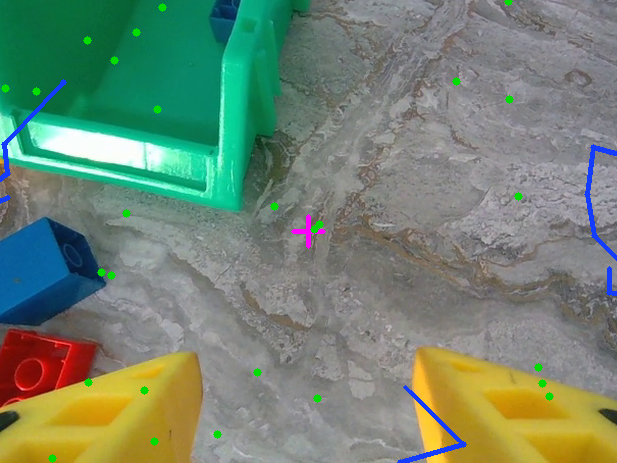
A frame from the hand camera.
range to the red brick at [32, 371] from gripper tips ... 14.5 centimeters
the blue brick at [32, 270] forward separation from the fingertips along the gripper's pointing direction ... 7.7 centimeters
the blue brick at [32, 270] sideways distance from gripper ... Left 11.8 centimeters
